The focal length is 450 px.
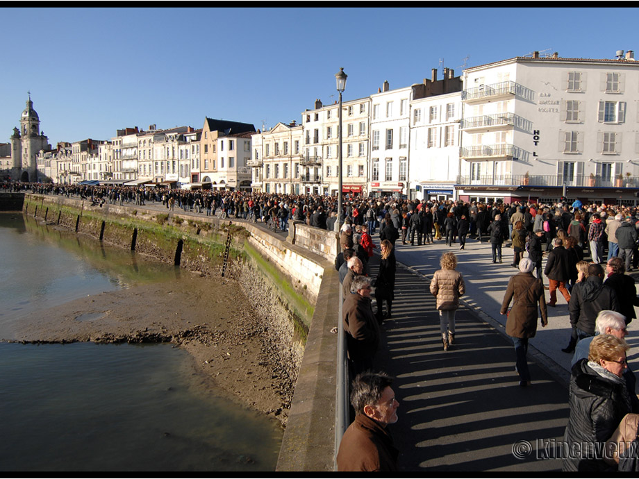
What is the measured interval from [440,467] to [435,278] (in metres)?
2.94

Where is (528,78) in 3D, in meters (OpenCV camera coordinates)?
(14.60, -11.25, 30.97)

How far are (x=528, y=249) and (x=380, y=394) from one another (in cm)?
879

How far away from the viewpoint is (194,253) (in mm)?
26521

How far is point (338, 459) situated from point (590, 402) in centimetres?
168

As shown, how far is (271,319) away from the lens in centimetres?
1521

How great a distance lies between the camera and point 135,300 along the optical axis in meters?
18.3

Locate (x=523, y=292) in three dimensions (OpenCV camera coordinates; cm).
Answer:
(241, 63, 526)

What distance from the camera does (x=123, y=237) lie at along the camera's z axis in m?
34.4

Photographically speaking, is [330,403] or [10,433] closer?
[330,403]

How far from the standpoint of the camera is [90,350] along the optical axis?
12.8 m

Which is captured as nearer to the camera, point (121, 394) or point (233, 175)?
point (121, 394)

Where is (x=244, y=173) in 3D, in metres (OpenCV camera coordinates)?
(-9.77, -8.61, 58.33)

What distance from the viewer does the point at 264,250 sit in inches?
739

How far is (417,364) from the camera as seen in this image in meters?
5.86

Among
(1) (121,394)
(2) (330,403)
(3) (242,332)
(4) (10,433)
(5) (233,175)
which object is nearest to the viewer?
(2) (330,403)

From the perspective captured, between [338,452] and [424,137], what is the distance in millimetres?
37143

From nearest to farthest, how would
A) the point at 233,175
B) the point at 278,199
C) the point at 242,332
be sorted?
1. the point at 242,332
2. the point at 278,199
3. the point at 233,175

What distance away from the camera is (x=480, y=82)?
3327cm

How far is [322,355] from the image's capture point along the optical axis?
231 inches

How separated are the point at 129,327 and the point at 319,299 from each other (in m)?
8.27

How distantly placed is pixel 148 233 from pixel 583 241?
27.3 metres

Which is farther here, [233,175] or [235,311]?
[233,175]
